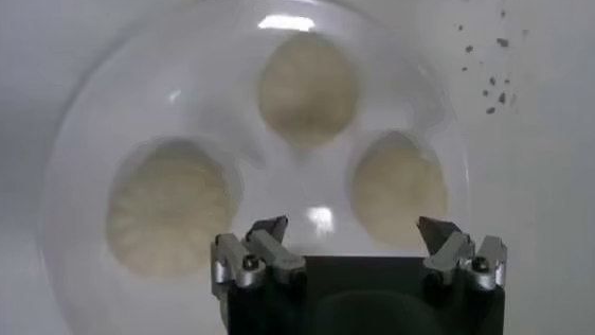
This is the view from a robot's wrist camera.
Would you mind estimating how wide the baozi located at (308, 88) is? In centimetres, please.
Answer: Around 8.4 cm, I'd say.
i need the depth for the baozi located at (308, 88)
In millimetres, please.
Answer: It's about 282 mm away.
